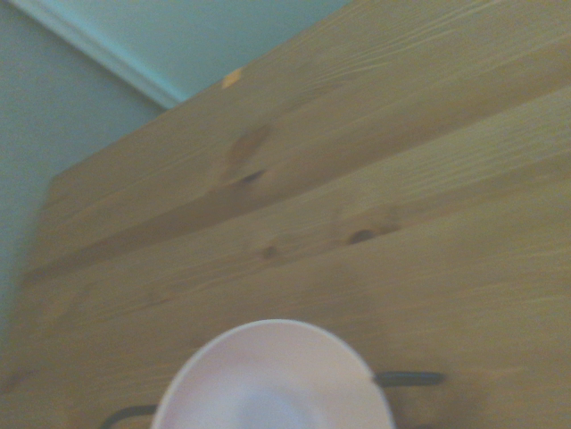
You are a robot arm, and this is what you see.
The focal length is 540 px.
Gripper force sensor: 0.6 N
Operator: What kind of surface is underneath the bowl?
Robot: Underneath the bowl is a wooden surface with visible grain and knots, like a tabletop.
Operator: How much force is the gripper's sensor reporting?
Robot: The gripper's force sensor is reporting 0.6 N.
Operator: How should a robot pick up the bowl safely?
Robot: It should grip the bowl gently but firmly and keep it level, in case it is fragile or has something in it.
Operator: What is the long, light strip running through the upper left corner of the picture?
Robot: It looks like a strip of pale trim, such as a baseboard.
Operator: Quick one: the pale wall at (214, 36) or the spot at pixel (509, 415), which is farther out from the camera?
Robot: the pale wall at (214, 36)
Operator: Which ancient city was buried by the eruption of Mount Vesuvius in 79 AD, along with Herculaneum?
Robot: Pompeii was buried along with Herculaneum when Mount Vesuvius erupted in 79 AD.
